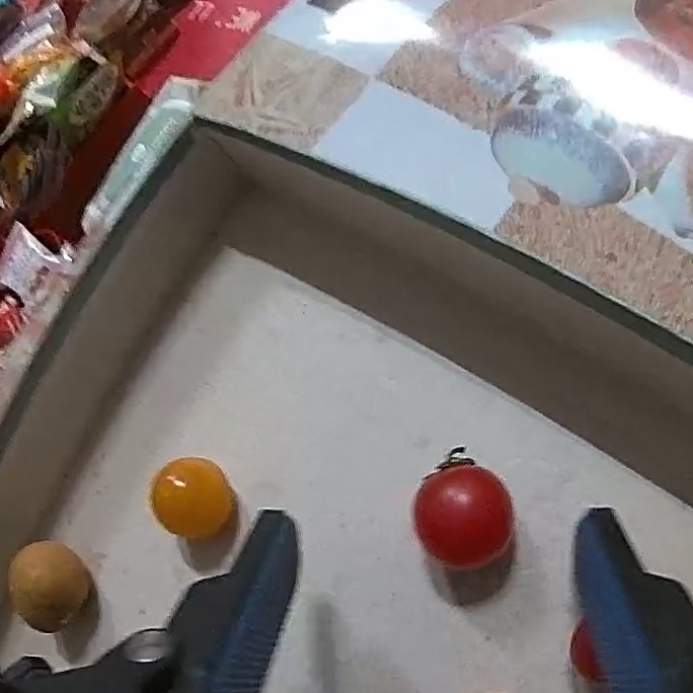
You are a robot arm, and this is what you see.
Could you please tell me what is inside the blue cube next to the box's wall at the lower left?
It's a brown ball, not a blue cube.
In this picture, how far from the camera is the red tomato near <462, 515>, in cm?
12.1 cm.
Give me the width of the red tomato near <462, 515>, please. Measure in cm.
2.2 cm.
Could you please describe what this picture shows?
A gripper's dark fingers reach into a shallow box holding a few small round items, including a red tomato with a green stem, with a patterned tablecloth and some wrapped items outside the box.
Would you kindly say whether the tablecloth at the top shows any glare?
Yes, bright white glare.
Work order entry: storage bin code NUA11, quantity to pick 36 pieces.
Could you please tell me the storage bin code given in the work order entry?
The storage bin code is NUA11.
